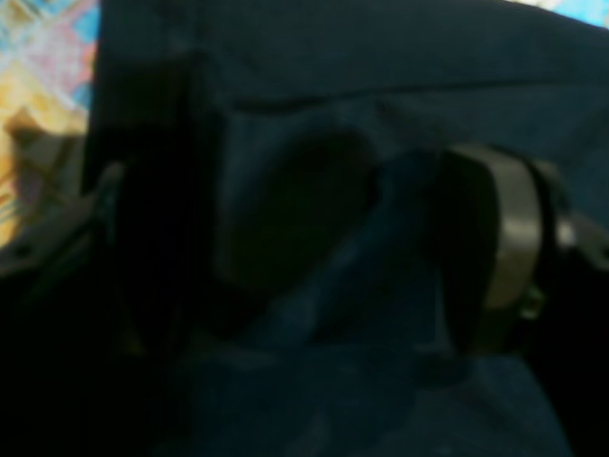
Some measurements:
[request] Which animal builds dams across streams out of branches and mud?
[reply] The beaver
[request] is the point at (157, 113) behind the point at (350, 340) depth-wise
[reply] Nope
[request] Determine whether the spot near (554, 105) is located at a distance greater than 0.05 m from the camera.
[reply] Yep
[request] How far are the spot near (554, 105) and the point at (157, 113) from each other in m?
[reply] The distance of the spot near (554, 105) from the point at (157, 113) is about 0.105 m.
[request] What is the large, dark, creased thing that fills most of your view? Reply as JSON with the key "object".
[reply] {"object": "cloth"}
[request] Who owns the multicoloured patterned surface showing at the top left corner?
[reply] I can't tell who owns it from a photo.
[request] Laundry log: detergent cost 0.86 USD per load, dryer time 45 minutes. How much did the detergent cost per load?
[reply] The detergent cost 0.86 USD per load.
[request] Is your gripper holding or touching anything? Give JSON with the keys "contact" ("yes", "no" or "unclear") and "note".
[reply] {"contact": "unclear", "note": "the view is too dark and blurry to tell if the gripper's fingers are touching what is in front of them"}
